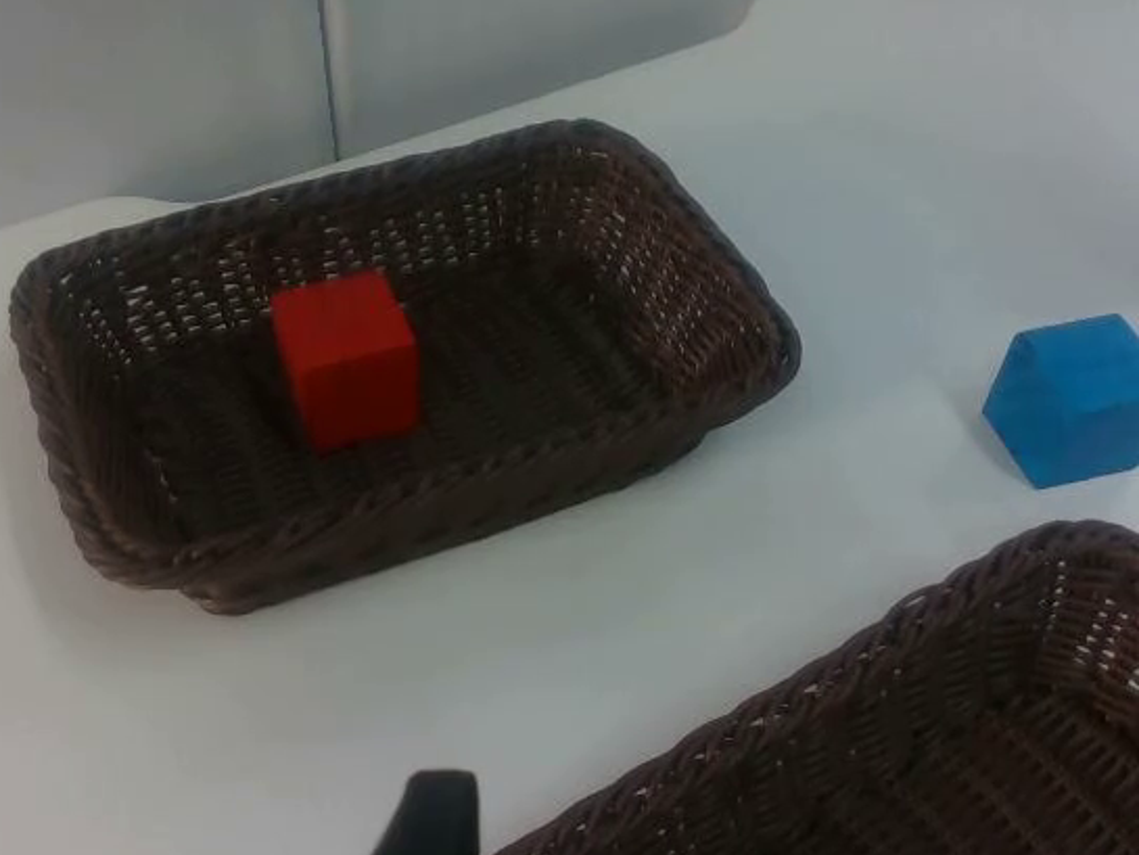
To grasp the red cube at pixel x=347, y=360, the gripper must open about 5.2cm.
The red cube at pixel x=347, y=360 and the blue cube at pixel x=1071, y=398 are 29.3cm apart.
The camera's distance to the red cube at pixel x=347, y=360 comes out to 50.7cm.
